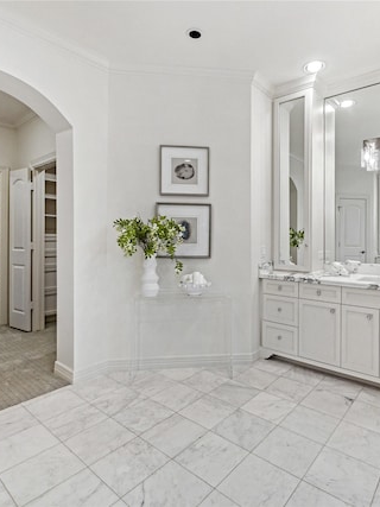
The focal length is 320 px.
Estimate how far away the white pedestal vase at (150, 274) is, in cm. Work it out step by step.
Opposite edges: (150, 257), (150, 297)
Real size ≈ 34.0 cm
Size in pixels = 297 - 257 = 40 px
Depth = focal length × real size / size in pixels = 320 × 34.0 / 40 = 272.0 cm
